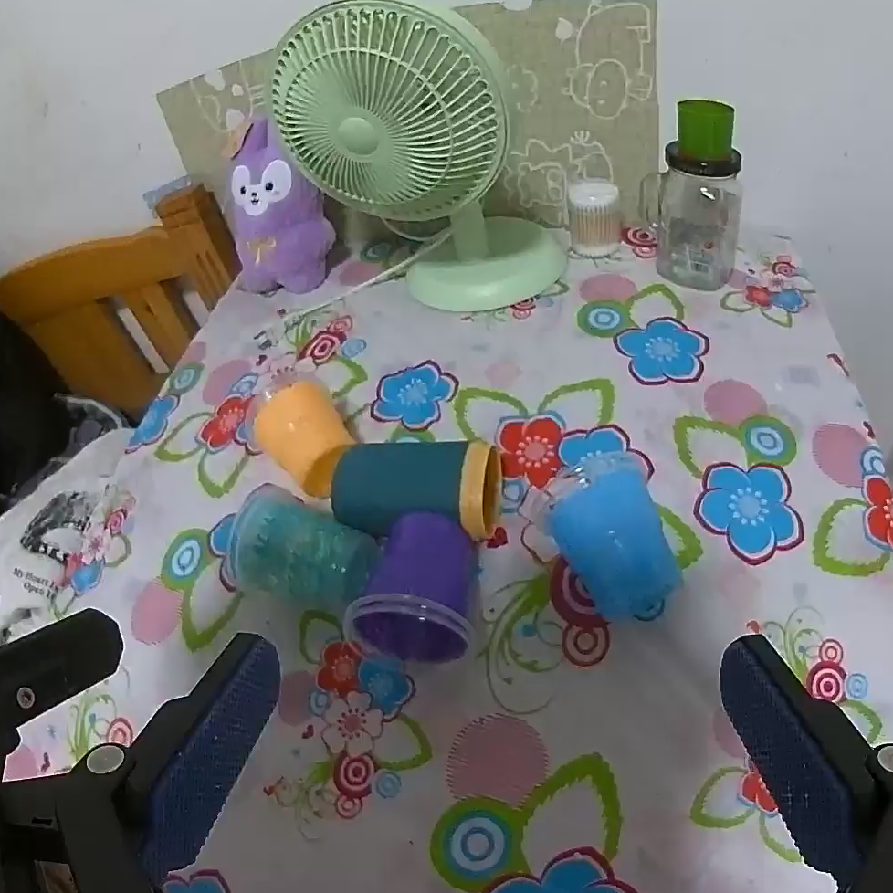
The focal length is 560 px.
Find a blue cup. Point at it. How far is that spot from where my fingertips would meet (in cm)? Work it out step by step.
Where the fingertips would meet: pixel (503, 637), depth ≈ 12.9 cm
Blue cup: pixel (614, 540), depth ≈ 30.9 cm
Forward = object depth - fingertip depth = 30.9 - 12.9 = 18.0 cm
Right of the fingertips ≈ 6.3 cm
Down from the fingertips ≈ -0.5 cm
Total distance = √(forward² + right² + down²) = √(18.0² + 6.3² + (-0.5)²) = 19.1 cm
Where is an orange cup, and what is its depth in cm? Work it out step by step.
Pixel: (303, 436)
Opposite edges: (279, 465), (335, 407)
Size in the image = √((335 - 279)² + (465 - 407)²) = 81 px
Physical size ≈ 6.1 cm
Distance = focal length · physical size / size in the image = 560 · 6.1 / 81 = 42.2 cm
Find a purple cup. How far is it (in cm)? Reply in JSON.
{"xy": [417, 590], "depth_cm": 29.1}
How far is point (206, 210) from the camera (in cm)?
60.4
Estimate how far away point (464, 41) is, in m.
0.297
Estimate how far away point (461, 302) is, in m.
0.540
